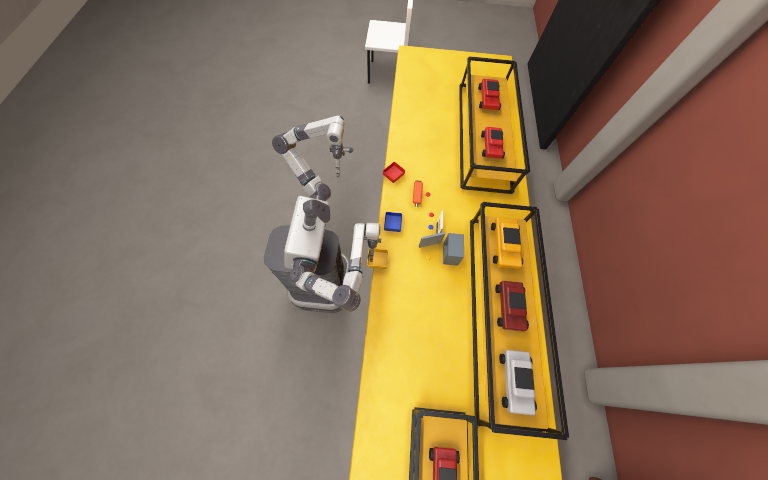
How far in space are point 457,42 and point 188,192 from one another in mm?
3858

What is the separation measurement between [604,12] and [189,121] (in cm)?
415.0

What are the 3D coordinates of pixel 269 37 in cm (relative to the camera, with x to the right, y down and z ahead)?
(-152.4, -269.5, 408.7)

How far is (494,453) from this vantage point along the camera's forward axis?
1630mm

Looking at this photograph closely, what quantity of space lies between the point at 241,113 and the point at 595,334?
4.195 meters

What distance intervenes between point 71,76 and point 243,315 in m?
3.783

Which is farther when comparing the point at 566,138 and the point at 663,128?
the point at 566,138

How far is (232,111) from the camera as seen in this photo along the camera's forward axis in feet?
11.577

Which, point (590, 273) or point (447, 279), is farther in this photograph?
point (590, 273)

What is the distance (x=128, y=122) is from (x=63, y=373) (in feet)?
8.466

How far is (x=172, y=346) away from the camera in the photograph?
8.125 feet

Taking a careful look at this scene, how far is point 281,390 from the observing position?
237.5 centimetres

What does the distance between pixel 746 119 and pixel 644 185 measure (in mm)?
659

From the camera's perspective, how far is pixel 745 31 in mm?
1607

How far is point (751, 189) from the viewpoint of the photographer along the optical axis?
157.3cm

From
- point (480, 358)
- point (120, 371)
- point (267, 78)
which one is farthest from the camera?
point (267, 78)

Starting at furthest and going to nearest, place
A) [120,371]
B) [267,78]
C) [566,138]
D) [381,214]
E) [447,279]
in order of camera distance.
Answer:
[267,78], [566,138], [120,371], [381,214], [447,279]

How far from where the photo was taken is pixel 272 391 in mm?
2370

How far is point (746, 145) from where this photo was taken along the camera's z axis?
161.5 cm

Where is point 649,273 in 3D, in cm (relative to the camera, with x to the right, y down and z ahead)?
(183.7, 23.2, 212.4)

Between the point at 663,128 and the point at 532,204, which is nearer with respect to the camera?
the point at 663,128

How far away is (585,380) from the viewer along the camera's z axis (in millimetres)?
2457

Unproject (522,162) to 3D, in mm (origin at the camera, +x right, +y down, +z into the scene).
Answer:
(1100, -616, 2439)
